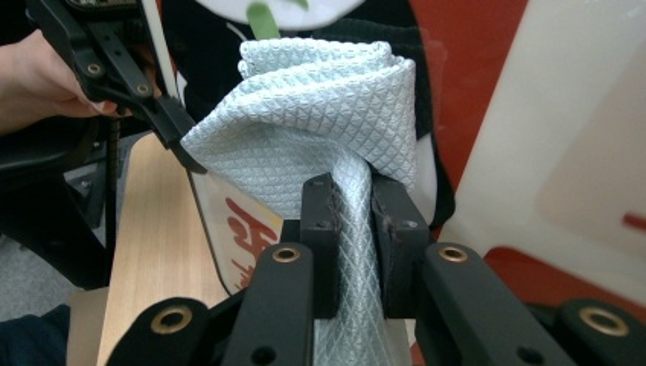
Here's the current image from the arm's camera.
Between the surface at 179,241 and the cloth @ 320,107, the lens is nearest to the cloth @ 320,107.
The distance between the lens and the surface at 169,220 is 34.8 centimetres.
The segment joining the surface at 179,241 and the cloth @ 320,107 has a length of 29.5 centimetres.
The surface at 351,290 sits 7.9 centimetres from the camera.
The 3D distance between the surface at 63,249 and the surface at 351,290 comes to 44.4 centimetres.
